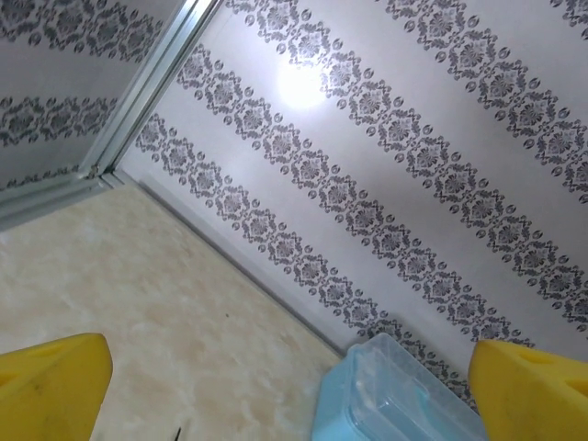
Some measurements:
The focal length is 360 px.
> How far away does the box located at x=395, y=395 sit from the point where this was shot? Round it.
42 cm
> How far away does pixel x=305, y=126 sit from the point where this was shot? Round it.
55 cm
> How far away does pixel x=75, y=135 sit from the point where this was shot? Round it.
51 cm
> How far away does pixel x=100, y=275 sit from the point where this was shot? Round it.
42 cm
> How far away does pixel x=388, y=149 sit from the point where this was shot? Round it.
55 cm
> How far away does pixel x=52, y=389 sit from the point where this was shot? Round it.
7 cm
